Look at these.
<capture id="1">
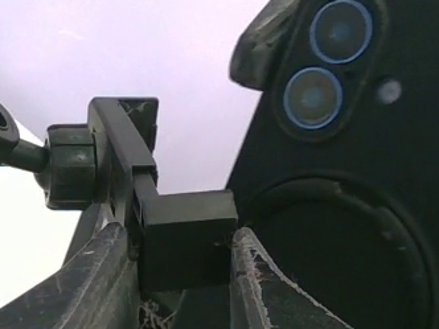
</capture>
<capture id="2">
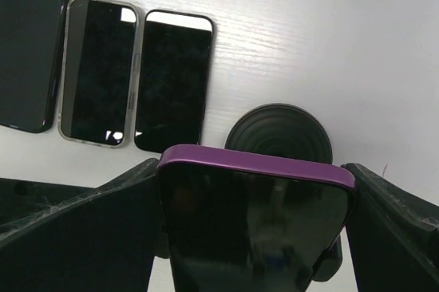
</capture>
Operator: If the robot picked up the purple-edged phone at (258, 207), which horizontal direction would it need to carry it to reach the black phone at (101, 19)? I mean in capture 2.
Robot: left
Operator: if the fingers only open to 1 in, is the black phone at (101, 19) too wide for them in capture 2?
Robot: yes
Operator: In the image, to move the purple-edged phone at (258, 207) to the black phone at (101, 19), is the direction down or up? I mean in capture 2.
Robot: up
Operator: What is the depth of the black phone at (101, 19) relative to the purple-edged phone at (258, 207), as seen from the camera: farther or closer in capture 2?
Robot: farther
